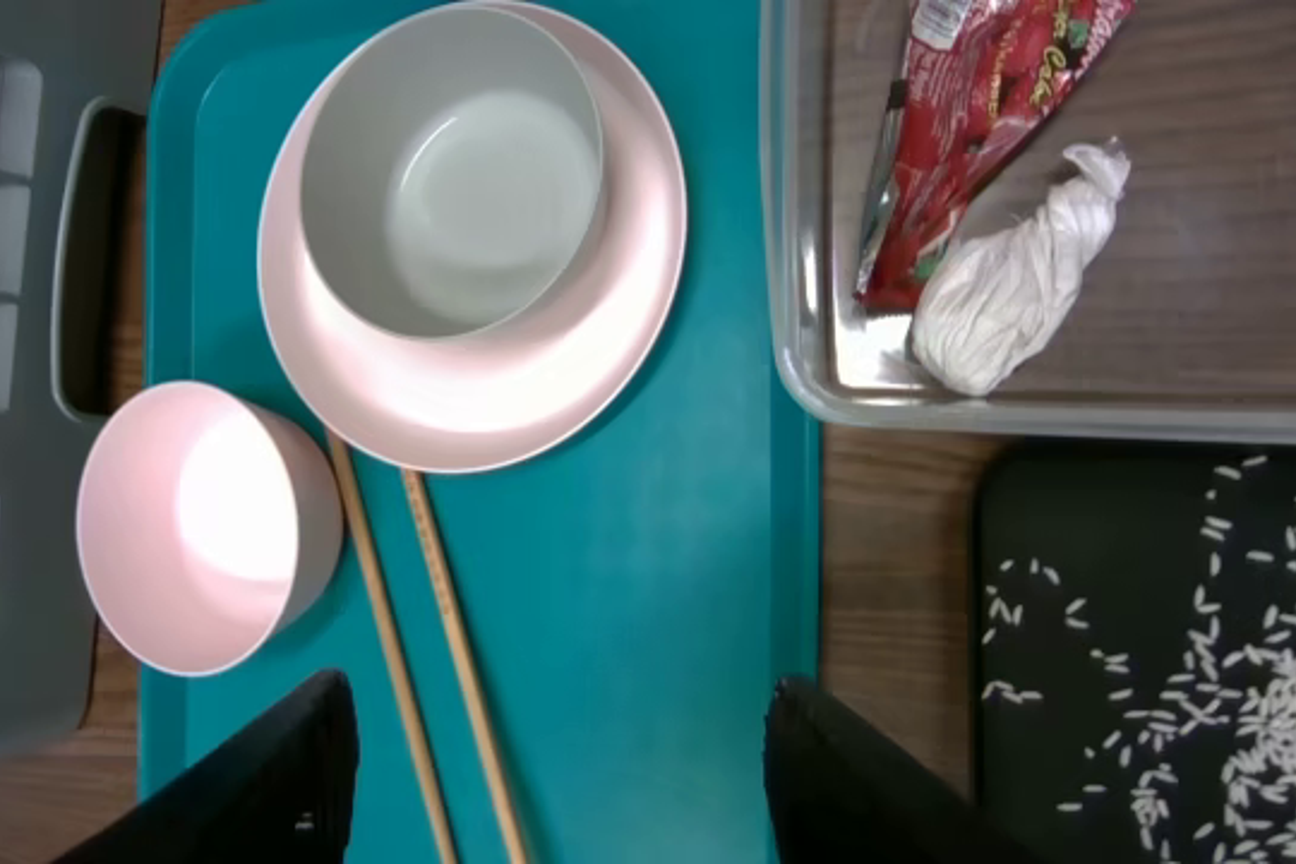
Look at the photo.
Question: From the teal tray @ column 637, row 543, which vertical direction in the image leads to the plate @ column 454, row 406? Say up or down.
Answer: up

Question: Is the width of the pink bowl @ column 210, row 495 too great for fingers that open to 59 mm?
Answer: yes

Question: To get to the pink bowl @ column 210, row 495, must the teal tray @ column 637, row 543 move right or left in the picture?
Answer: left

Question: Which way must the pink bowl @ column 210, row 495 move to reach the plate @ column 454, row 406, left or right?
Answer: right

